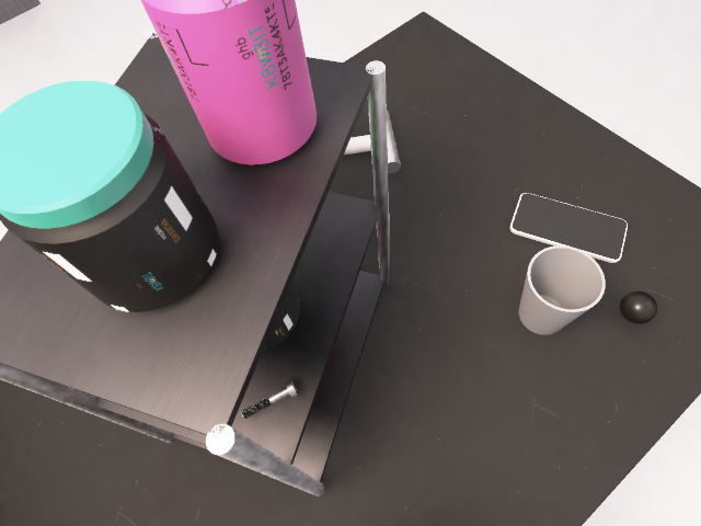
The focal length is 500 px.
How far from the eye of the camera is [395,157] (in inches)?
29.13

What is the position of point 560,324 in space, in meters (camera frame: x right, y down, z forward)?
(0.242, 0.071, 0.572)

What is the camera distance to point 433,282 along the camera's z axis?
0.665 m

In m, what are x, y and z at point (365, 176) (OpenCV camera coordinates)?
(0.023, -0.132, 0.758)

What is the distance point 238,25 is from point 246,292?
139mm

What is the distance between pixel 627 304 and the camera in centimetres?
59.7

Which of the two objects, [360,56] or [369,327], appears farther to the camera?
[360,56]

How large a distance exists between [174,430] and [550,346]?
0.441 m

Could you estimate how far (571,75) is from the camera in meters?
1.718

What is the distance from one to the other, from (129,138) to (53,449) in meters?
0.551

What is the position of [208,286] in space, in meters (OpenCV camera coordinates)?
(-0.083, 0.014, 0.289)

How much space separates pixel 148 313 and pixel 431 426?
39.6 centimetres

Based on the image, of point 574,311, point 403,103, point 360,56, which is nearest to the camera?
point 574,311

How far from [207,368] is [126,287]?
0.195ft

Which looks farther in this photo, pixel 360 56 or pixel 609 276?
pixel 360 56

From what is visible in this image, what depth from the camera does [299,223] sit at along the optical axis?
0.305m

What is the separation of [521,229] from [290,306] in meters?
0.395

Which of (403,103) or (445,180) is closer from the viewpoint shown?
(445,180)

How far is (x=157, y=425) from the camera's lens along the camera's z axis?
42.5 cm

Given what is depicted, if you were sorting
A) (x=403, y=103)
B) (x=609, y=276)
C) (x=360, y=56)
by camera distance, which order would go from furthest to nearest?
(x=360, y=56) → (x=403, y=103) → (x=609, y=276)

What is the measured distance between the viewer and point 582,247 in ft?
2.172

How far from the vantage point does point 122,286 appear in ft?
0.819

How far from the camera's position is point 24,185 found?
0.661 feet
